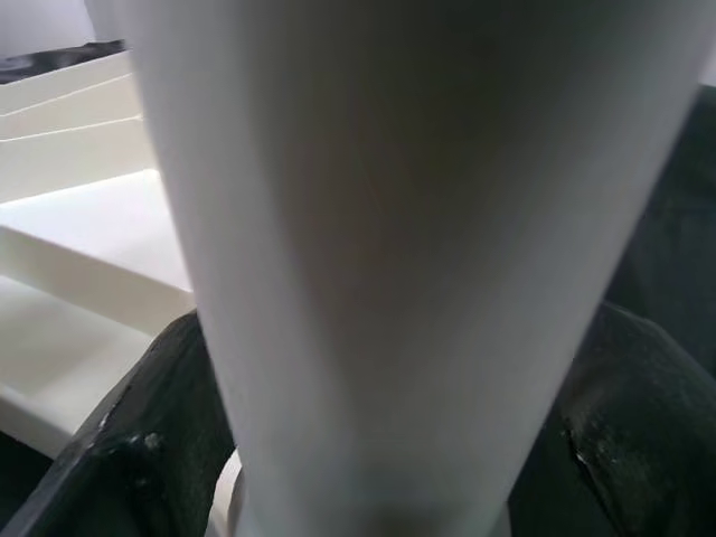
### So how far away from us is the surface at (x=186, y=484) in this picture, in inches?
Somewhere near 2.5 inches.

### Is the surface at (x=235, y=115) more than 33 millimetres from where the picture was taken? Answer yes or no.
yes

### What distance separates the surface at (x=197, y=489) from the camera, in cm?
The surface at (x=197, y=489) sits about 6.5 centimetres away.

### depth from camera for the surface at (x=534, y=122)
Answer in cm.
Approximately 4.5 centimetres.

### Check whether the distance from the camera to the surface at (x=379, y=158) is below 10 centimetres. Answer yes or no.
yes

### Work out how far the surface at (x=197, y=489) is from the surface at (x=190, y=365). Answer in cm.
Approximately 1.8 centimetres.

